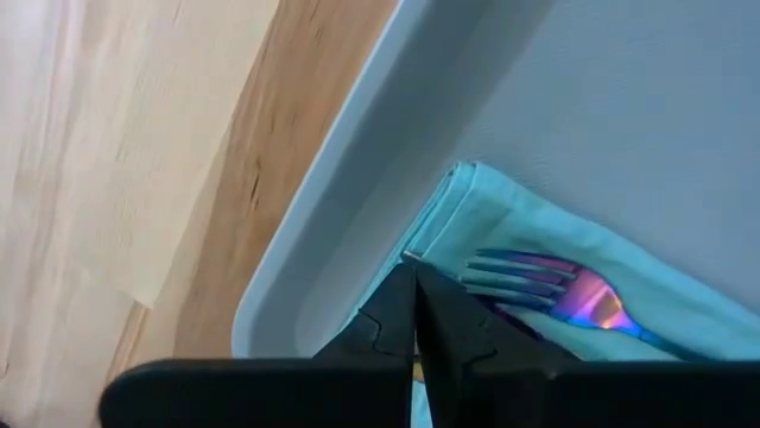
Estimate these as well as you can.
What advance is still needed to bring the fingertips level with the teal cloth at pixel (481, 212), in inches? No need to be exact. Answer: 1 inch
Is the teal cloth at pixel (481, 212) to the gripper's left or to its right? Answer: right
